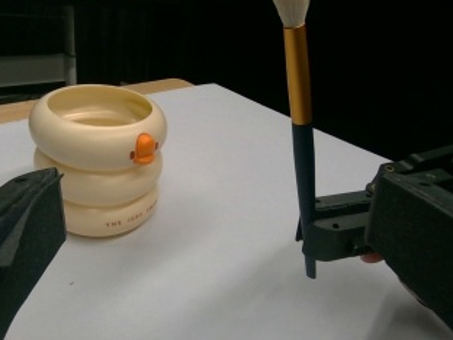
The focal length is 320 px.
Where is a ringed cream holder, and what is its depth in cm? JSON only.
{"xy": [111, 156], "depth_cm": 21.2}
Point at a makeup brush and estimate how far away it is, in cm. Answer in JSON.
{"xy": [298, 79], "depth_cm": 10.8}
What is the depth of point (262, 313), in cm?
22.5
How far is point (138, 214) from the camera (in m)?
0.257
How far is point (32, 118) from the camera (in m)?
0.222
